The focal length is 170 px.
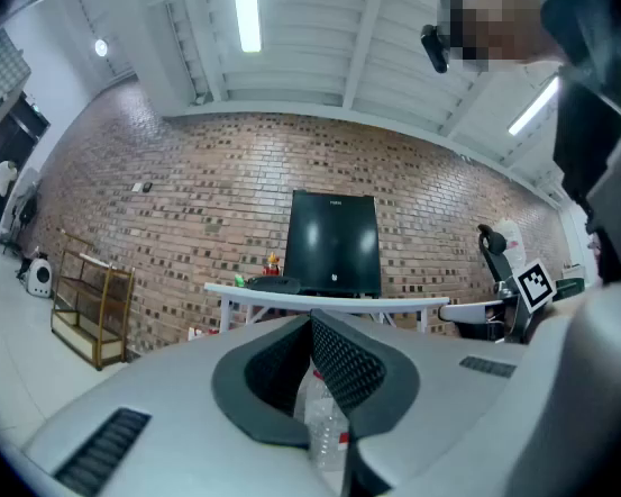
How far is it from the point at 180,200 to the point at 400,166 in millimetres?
1946

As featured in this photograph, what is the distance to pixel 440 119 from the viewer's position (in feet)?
5.119

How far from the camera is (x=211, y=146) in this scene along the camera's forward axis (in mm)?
1256

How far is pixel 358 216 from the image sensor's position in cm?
75.4

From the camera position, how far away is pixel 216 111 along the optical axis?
54.85 inches

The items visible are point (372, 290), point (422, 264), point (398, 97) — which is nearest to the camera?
point (372, 290)

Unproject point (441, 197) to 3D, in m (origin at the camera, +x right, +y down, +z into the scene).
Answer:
(1.265, -0.463, 1.341)

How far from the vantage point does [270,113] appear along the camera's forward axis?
1436 mm

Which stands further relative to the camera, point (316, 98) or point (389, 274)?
point (316, 98)

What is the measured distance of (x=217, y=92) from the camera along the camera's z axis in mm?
1344

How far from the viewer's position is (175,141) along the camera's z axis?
4.096ft

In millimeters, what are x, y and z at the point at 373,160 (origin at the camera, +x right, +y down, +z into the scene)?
(580, -796, 1368)

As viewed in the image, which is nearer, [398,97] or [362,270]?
[362,270]

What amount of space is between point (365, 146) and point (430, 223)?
36.33 inches

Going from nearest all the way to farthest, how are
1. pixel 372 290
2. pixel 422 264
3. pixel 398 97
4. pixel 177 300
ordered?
pixel 372 290 → pixel 177 300 → pixel 422 264 → pixel 398 97

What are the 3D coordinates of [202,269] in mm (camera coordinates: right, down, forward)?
(-708, 149, 1010)

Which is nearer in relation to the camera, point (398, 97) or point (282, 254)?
point (282, 254)

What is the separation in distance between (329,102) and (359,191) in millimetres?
1422

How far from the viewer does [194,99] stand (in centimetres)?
140.8

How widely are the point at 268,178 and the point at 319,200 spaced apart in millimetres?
669

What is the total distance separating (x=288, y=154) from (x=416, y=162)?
1.278 meters

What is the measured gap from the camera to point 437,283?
1.131 metres

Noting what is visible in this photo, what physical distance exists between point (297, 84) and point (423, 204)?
1.919m
